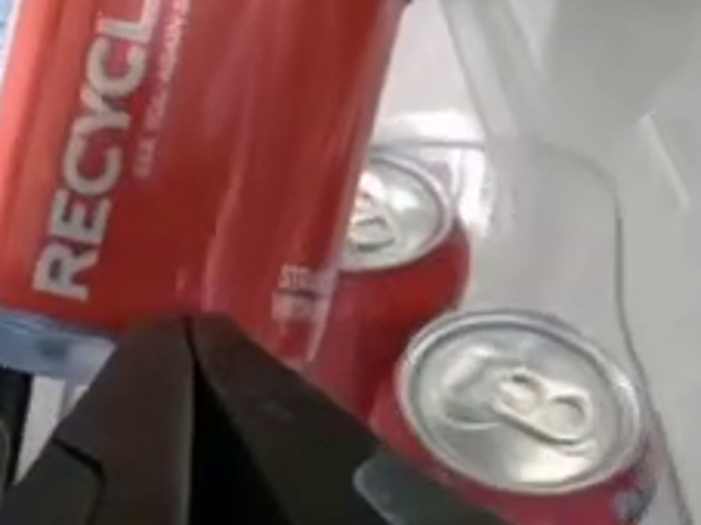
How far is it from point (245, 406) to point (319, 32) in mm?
53

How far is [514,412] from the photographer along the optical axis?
10.00 inches

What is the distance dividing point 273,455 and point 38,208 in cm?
5.0

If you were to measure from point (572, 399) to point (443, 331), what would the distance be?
0.111ft

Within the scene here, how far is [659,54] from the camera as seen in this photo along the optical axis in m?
0.578

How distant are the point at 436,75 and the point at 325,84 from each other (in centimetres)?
45.2

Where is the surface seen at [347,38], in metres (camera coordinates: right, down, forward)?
(-0.001, -0.027, 0.122)

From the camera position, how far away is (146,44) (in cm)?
11.1

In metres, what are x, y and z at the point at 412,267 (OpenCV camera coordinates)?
(0.016, 0.001, 0.292)

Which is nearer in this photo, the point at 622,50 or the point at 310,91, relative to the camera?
the point at 310,91

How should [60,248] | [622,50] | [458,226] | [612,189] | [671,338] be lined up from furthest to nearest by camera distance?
[622,50] → [612,189] → [671,338] → [458,226] → [60,248]

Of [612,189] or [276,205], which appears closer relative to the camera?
[276,205]

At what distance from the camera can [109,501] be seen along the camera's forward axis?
2.56 inches

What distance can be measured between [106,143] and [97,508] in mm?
57

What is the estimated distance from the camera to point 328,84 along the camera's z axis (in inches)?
4.77

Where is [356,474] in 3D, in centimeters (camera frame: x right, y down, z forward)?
(0.0, 1.5, 7.2)

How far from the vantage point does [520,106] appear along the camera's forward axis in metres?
0.544

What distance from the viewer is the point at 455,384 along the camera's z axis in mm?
259

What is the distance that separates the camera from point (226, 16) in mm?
113

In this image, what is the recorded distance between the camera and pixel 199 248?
0.117 m

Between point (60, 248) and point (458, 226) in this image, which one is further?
point (458, 226)

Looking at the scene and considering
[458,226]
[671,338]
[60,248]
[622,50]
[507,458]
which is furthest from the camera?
[622,50]

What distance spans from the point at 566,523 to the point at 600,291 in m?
0.221
